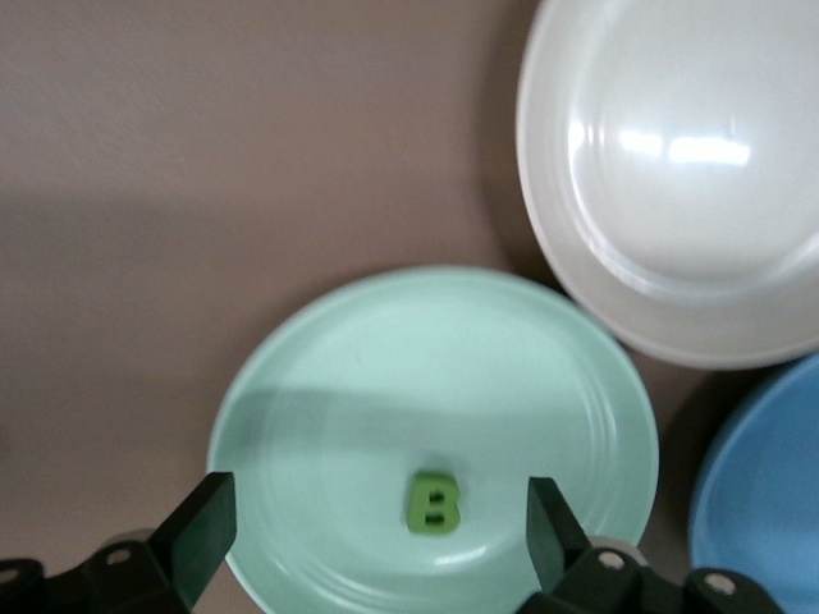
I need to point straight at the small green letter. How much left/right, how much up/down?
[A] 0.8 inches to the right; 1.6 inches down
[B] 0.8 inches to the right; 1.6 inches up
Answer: A
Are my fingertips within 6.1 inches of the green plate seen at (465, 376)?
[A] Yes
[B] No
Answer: A
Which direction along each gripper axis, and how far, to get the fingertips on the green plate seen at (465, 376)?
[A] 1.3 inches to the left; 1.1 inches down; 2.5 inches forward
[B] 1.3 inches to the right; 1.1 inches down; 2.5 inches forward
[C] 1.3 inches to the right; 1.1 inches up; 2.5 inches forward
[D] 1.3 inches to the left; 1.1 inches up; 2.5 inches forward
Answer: C
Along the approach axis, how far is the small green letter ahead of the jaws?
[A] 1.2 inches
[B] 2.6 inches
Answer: B
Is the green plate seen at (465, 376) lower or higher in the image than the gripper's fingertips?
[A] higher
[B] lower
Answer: A
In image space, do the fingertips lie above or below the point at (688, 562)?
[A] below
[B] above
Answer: B
